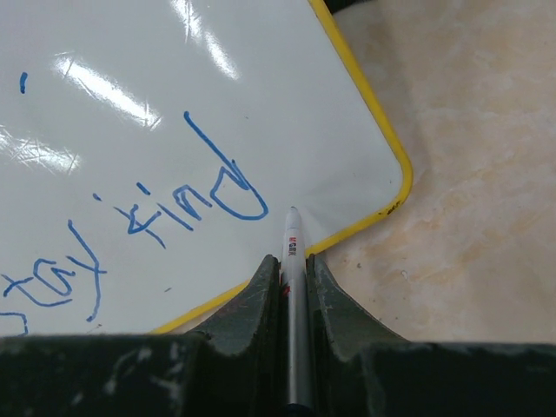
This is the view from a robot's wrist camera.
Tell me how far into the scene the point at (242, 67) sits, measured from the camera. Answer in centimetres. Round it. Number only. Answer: 18
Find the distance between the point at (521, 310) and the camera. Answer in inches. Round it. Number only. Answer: 8
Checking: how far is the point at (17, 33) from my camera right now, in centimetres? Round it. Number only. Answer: 19
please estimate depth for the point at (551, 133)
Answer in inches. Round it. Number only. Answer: 9
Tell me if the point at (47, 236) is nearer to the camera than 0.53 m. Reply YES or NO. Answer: YES.
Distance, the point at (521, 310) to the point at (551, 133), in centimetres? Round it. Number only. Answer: 11
